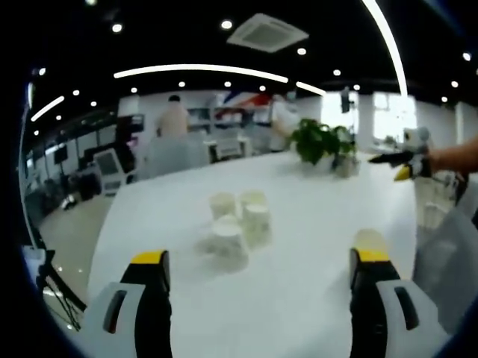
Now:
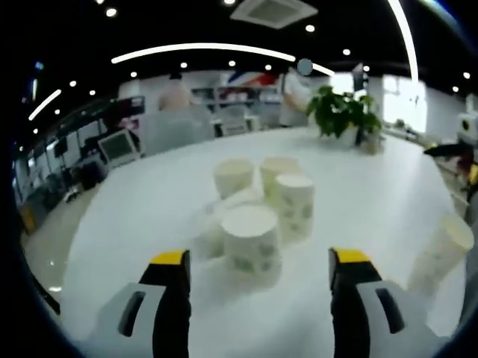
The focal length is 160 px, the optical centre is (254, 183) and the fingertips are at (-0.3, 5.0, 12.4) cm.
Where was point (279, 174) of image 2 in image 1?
[248, 204]
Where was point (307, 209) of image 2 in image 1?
[264, 226]
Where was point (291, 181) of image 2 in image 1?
[255, 208]
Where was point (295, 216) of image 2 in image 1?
[256, 231]
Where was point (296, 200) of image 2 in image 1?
[257, 220]
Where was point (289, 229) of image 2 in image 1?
[254, 238]
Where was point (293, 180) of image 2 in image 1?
[256, 208]
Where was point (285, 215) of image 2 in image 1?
[250, 230]
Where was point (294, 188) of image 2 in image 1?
[256, 213]
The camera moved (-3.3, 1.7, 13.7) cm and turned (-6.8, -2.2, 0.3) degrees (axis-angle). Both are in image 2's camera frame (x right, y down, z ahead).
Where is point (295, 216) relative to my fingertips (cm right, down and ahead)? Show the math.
Same point in image 1: (256, 231)
Lens distortion: small
Corrected for the turn = (256, 231) rotated by (6.8, 2.2, -0.3) degrees = (262, 211)
Disparity in x = 262 - 295 = -33 px
Pixels from centre = 262 - 254 = 8 px
Depth = (focal length × move right - pixels from centre × move ahead) / disparity = (160 × (-3.3) - 8 × 13.7) / (-33) = (-528 - 109.6) / (-33) = -637.6 / (-33) = 19.3 cm
Right of the camera ≈ 5.1 cm
Down from the camera ≈ 4.2 cm
From the fingertips = (right, down, depth) - fingertips = (5.1, 4.2, 19.3) - (-0.3, 5.0, 12.4) = (5.4, -0.8, 6.9) cm
If I closed now, would that point be between the fingertips? no
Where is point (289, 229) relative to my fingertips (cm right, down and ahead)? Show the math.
Same point in image 1: (254, 238)
Lens distortion: small
Corrected for the turn = (254, 238) rotated by (6.8, 2.2, -0.3) degrees = (260, 218)
Disparity in x = 260 - 289 = -29 px
Pixels from centre = 260 - 254 = 6 px
Depth = (focal length × move right - pixels from centre × move ahead) / disparity = (160 × (-3.3) - 6 × 13.7) / (-29) = (-528 - 82.2) / (-29) = -610.2 / (-29) = 21.0 cm
Right of the camera ≈ 4.8 cm
Down from the camera ≈ 6.3 cm
From the fingertips = (right, down, depth) - fingertips = (4.8, 6.3, 21.0) - (-0.3, 5.0, 12.4) = (5.1, 1.3, 8.6) cm
If I closed now, would that point be between the fingertips? no
